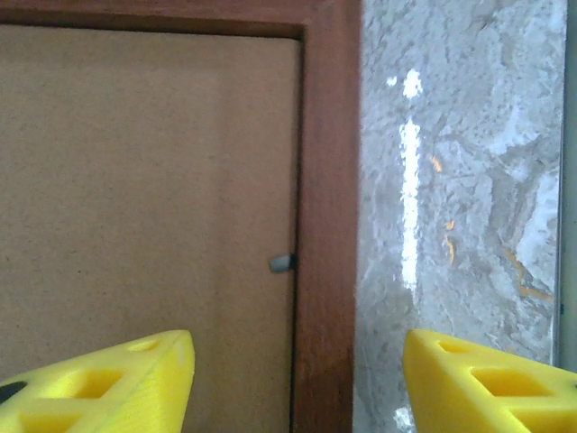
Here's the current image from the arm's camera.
Question: What's the camera's distance to the spot at pixel (481, 285) in millimeters?
Answer: Measured from the camera, the spot at pixel (481, 285) is 107 mm away.

Question: Tell me the distance from the camera to the marble tabletop at (469, 180). Use millimeters.
Answer: The camera depth at the marble tabletop at (469, 180) is 107 mm.

Question: how far is it the brown backing board at (144, 180) to the marble tabletop at (469, 180)
Use millimeters.
Answer: Taking depth into account, the brown backing board at (144, 180) and the marble tabletop at (469, 180) are 97 mm apart.

Question: Checking: how far is the spot at pixel (389, 178) from the spot at pixel (211, 420) in millimeters?
Answer: The spot at pixel (389, 178) and the spot at pixel (211, 420) are 88 mm apart.

Question: Range to the spot at pixel (211, 420) in millimeters?
Answer: The spot at pixel (211, 420) appears at a camera distance of 102 mm.

